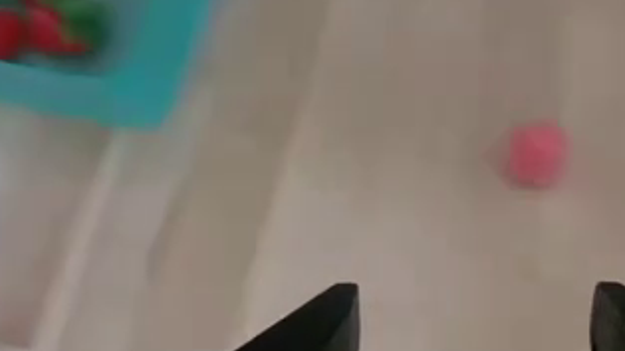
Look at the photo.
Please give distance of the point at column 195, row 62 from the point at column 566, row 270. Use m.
0.232 m
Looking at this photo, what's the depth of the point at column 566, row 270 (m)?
0.309 m
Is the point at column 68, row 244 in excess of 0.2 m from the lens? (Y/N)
Y
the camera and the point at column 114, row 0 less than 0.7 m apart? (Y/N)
Y
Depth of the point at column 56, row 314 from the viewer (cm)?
33.1 cm
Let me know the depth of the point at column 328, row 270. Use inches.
12.7 in
